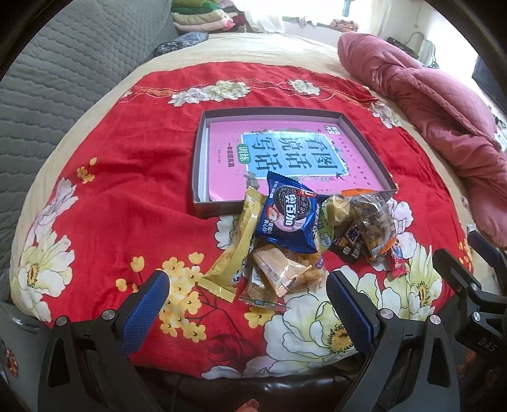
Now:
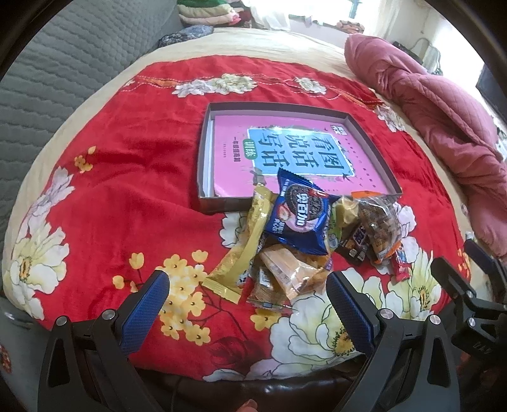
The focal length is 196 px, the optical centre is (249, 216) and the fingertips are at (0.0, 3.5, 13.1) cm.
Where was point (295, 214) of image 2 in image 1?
[284, 214]
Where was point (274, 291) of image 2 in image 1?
[265, 289]
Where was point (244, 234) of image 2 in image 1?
[237, 235]
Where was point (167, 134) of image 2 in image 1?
[164, 142]
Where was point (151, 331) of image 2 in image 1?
[151, 330]
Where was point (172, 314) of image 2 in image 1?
[170, 313]
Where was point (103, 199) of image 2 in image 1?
[105, 207]
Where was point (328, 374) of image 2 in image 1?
[326, 372]
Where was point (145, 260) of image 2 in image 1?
[145, 263]
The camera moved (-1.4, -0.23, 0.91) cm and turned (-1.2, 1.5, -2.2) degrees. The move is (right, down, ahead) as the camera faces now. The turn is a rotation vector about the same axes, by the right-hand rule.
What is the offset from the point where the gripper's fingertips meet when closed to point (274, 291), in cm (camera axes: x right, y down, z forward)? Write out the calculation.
Same point in image 1: (265, 289)
Lens distortion: small
Corrected for the turn = (265, 289) rotated by (1.2, -1.5, 2.2) degrees = (257, 285)
Parallax in x = 257 − 274 = -17 px
Pixels from centre = 257 − 249 = 8 px
Depth = (focal length × move right − pixels from centre × move ahead) ÷ parallax = (196 × (-1.4) − 8 × 0.91) ÷ (-17) = (-274.4 − 7.28) ÷ (-17) = -281.68 ÷ (-17) = 16.6 cm
Right of the camera ≈ 2.2 cm
Down from the camera ≈ 6.6 cm
Offset = (right, down, depth) − fingertips = (2.2, 6.6, 16.6) − (0.0, 3.5, 13.1) = (2.2, 3.1, 3.5) cm
Between the fingers? no
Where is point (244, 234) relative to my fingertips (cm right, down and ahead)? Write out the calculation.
Same point in image 1: (237, 235)
Lens distortion: small
Corrected for the turn = (237, 235) rotated by (1.2, -1.5, 2.2) degrees = (231, 230)
Parallax in x = 231 − 244 = -13 px
Pixels from centre = 231 − 249 = -18 px
Depth = (focal length × move right − pixels from centre × move ahead) ÷ parallax = (196 × (-1.4) − (-18) × 0.91) ÷ (-13) = (-274.4 − (-16.38)) ÷ (-13) = -258.02 ÷ (-13) = 19.8 cm
Right of the camera = (x − centre x) × depth ÷ focal length = (244 − 249) × 19.8 ÷ 196 = -0.5 cm
Down from the camera = (y − centre y) × depth ÷ focal length = (234 − 216) × 19.8 ÷ 196 = 1.8 cm
Offset = (right, down, depth) − fingertips = (-0.5, 1.8, 19.8) − (0.0, 3.5, 13.1) = (-0.5, -1.7, 6.7) cm
Between the fingers? no
